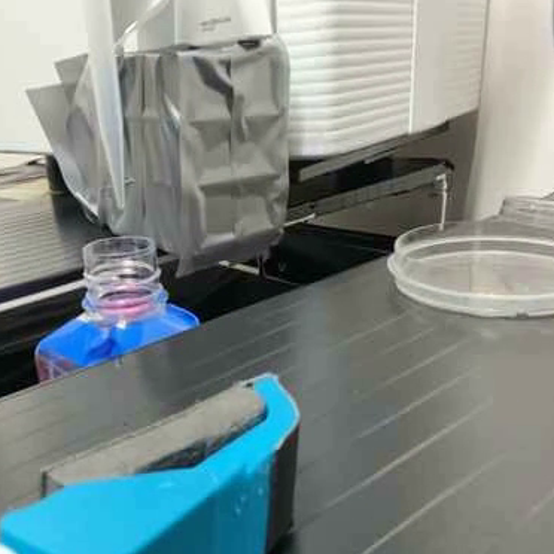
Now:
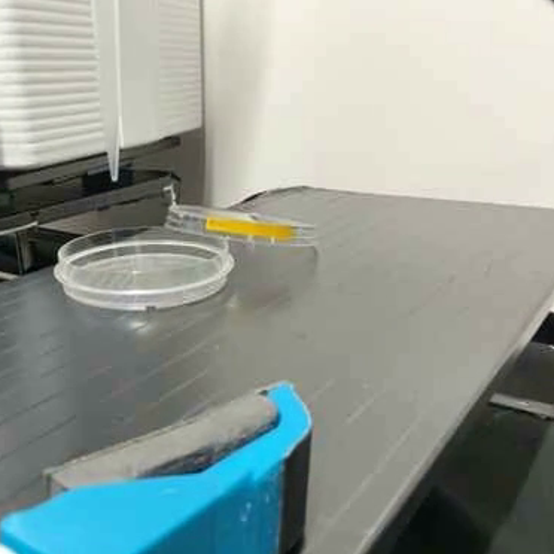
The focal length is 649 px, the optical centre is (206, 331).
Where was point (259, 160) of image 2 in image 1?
[545, 144]
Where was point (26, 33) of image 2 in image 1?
[342, 13]
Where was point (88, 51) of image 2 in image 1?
[391, 29]
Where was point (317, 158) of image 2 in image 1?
out of view
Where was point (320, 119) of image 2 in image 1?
out of view
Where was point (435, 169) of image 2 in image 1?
out of view
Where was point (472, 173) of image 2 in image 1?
out of view
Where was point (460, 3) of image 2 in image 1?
out of view
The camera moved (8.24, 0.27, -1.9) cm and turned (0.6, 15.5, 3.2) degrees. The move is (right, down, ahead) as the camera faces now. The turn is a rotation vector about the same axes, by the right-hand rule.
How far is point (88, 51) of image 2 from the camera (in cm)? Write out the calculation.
Same point in image 1: (391, 29)
Lens distortion: small
Corrected for the turn = (391, 29) rotated by (-0.6, -15.5, -3.2) degrees = (194, 43)
Parallax in x = 194 - 88 = 106 px
Pixels from centre = 194 - 206 = -12 px
Depth = (focal length * move right - pixels from centre * move ahead) / parallax = (649 * 8.24 - (-12) * (-1.9)) / 106 = (5347.76 - 22.8) / 106 = 5324.96 / 106 = 50.2 cm
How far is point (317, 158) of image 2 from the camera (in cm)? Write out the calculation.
Same point in image 1: out of view, so can't triangulate
Estimated depth: about 72.5 cm
